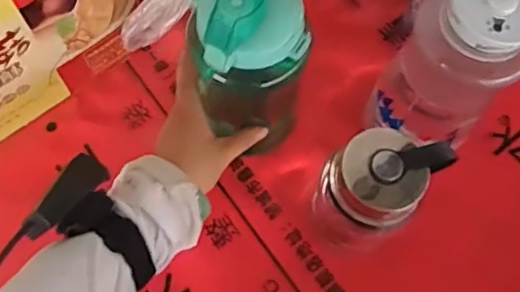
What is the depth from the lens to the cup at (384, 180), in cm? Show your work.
Edges: (410, 137), (328, 238)
Actual span parallel to the image plane: about 11.5 cm
Span in the image = sqrt((410 - 328)^2 + (238 - 137)^2) = 130 px
Focal length: about 580 px
Distance from the camera = focal length * actual span / span in the image = 580 * 11.5 / 130 = 51.3 cm
